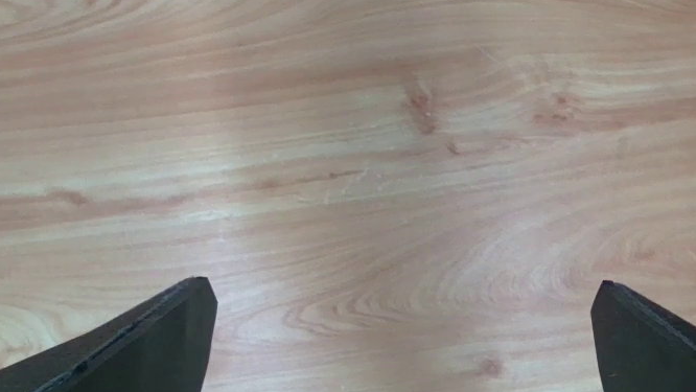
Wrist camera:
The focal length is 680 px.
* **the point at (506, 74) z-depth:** 0.423 m
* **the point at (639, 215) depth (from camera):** 0.433 m
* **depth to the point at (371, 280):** 0.420 m
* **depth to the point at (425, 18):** 0.417 m
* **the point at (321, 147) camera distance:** 0.415 m
